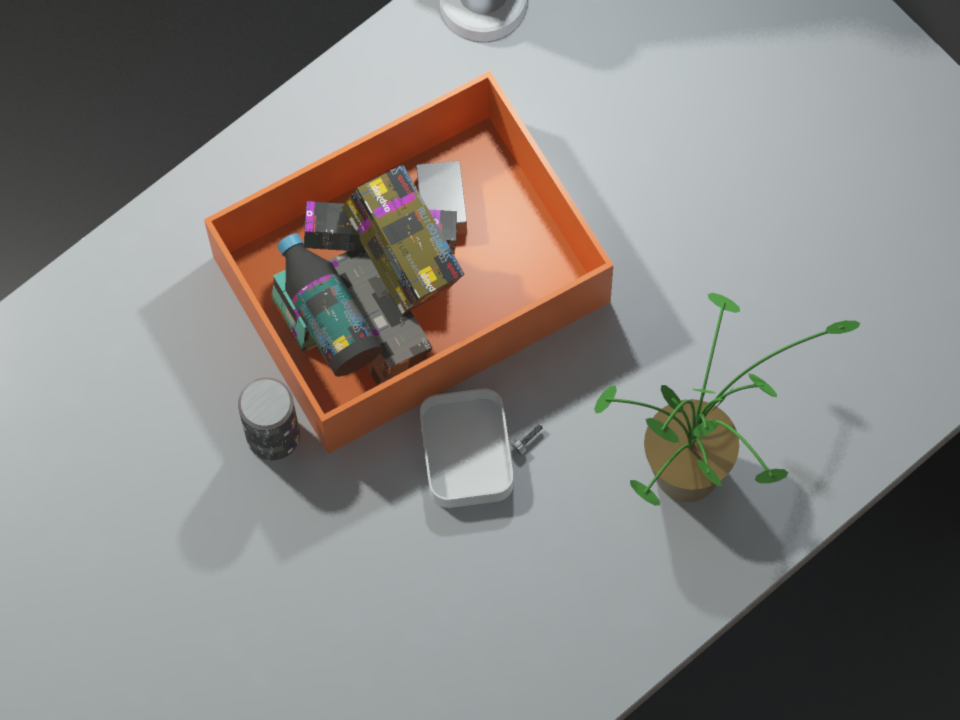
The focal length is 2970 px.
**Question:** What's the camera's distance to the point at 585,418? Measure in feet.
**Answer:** Approximately 11.9ft.

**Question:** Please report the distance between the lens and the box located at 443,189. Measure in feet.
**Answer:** Approximately 12.1ft.

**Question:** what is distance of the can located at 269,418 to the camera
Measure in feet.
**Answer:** Approximately 11.5ft.

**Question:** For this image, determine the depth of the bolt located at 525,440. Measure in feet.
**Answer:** Approximately 11.8ft.

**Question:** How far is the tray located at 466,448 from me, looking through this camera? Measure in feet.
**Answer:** Approximately 11.9ft.

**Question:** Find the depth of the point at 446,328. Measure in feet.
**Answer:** Approximately 12.0ft.

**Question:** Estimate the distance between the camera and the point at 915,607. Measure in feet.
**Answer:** Approximately 14.7ft.

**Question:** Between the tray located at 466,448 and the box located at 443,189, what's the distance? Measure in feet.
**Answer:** Approximately 1.1ft.

